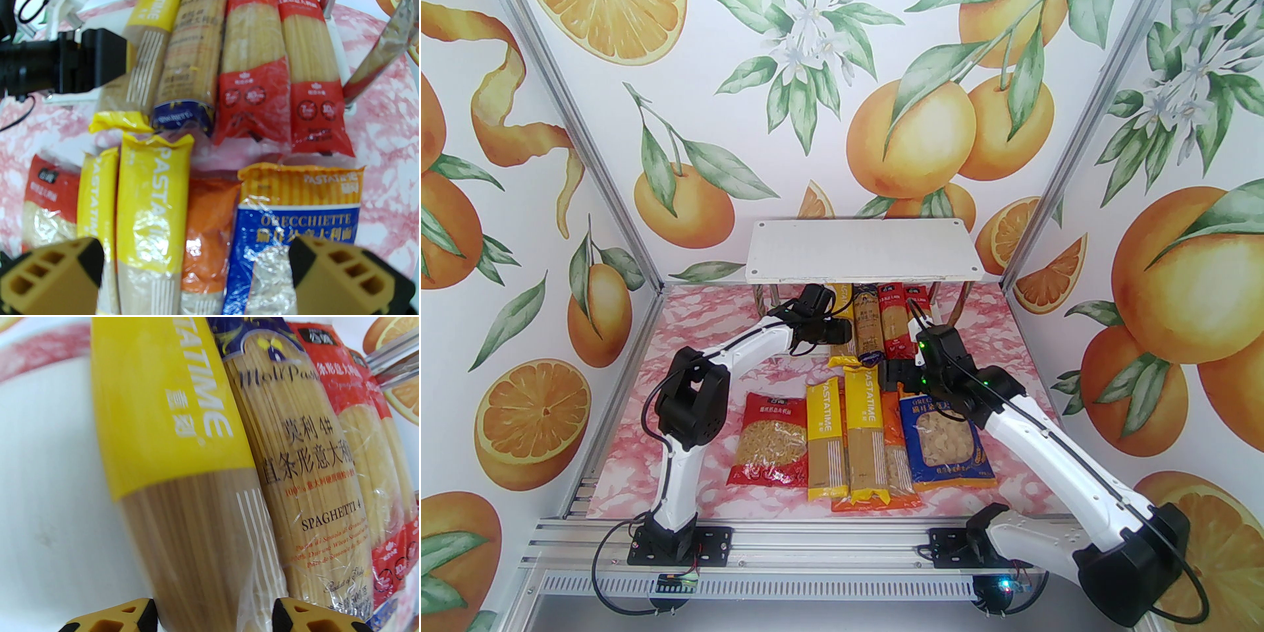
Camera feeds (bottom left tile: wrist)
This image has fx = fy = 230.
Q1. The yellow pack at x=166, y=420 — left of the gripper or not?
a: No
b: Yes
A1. b: Yes

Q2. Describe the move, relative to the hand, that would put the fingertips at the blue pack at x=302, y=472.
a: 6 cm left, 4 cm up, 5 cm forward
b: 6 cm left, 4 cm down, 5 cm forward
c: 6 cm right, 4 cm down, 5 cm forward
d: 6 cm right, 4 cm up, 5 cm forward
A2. d: 6 cm right, 4 cm up, 5 cm forward

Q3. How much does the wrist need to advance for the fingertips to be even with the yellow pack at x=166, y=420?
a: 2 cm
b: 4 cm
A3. b: 4 cm

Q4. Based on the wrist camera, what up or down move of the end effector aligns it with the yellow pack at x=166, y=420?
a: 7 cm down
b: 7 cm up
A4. b: 7 cm up

